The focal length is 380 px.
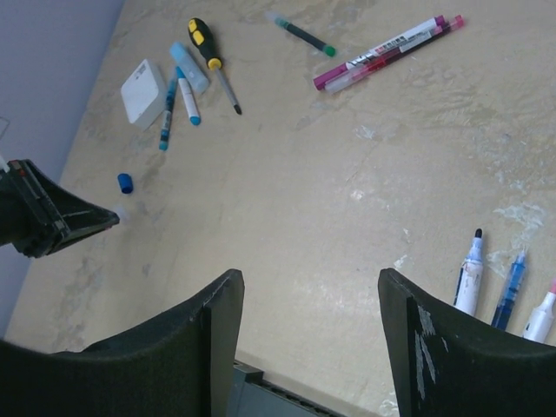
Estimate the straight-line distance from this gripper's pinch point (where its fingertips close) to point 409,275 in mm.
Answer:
173

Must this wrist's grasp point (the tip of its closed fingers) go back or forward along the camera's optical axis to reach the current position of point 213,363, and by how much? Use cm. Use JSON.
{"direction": "back", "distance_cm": 4.7}

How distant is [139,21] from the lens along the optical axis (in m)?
0.73

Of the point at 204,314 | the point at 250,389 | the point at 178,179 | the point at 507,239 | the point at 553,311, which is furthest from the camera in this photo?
the point at 178,179

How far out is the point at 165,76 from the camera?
61.2 centimetres

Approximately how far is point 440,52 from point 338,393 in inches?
12.23

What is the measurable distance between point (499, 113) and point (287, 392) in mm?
290

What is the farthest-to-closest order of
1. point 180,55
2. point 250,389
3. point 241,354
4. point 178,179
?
point 180,55
point 178,179
point 241,354
point 250,389

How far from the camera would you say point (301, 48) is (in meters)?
0.44

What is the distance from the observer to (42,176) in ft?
1.49

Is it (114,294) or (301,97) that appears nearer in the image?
(301,97)

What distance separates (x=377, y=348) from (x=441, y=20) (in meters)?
0.29

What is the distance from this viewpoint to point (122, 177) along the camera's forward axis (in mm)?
576

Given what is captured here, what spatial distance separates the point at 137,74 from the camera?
0.62m

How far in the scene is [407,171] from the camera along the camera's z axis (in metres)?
0.32

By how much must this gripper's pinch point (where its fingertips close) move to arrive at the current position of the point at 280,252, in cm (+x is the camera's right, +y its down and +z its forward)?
(-1.0, 1.5, 22.9)

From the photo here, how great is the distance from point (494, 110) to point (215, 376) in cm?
29.2

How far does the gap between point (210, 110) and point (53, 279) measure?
1.269 ft

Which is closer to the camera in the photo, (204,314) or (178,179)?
(204,314)

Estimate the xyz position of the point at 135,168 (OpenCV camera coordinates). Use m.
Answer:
(-0.211, -0.060, 0.587)

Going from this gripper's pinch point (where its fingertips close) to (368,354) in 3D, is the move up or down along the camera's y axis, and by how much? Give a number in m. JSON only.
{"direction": "down", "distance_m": 0.088}

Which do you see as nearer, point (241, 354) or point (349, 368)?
point (349, 368)

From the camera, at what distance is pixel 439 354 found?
0.07 meters

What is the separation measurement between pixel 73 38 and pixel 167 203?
18.39 inches

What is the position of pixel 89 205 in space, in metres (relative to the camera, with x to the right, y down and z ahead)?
(-0.230, -0.003, 0.488)

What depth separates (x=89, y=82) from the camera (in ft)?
2.57

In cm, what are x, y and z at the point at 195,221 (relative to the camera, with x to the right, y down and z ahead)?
(-9.8, 1.5, 46.7)
